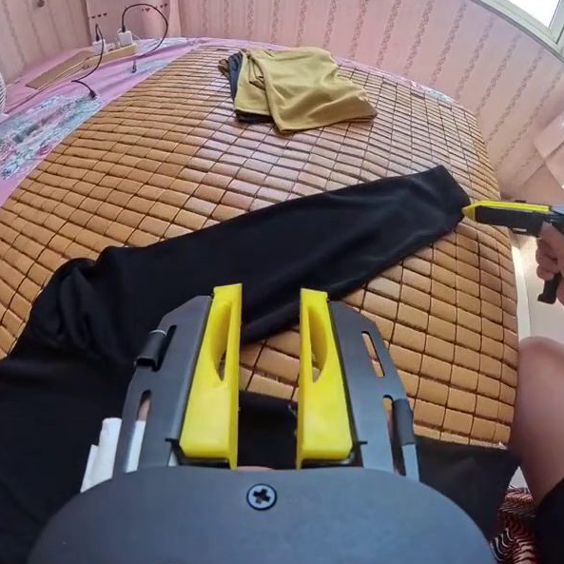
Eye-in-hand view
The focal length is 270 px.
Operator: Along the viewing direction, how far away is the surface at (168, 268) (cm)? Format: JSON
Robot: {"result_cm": 25.2}
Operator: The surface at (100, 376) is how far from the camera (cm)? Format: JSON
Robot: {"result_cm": 19.6}
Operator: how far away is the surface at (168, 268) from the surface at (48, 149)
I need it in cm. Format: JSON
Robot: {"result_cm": 41.2}
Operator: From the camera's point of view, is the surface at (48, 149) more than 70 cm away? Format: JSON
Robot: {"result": false}
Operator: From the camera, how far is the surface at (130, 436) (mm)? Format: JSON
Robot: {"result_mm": 57}
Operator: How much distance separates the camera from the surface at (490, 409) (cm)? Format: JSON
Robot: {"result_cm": 21.5}
